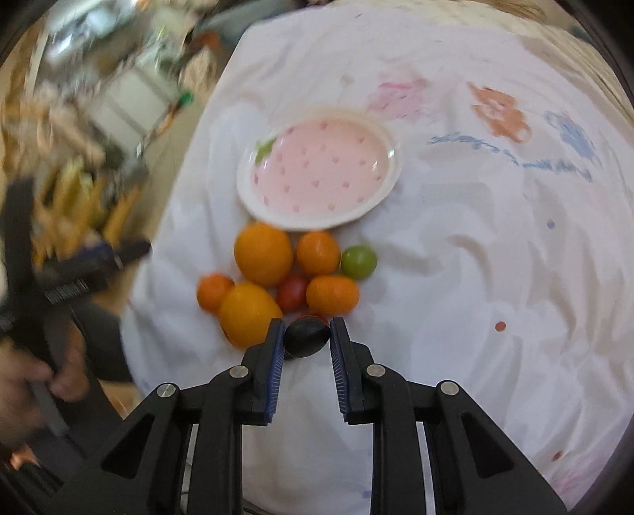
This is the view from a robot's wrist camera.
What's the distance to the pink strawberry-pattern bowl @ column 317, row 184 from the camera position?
Approx. 28.4 cm.

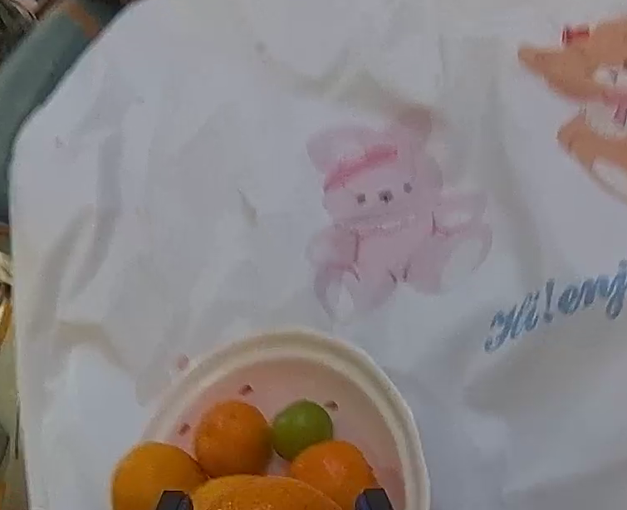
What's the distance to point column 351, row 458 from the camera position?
Approx. 20.6 cm.

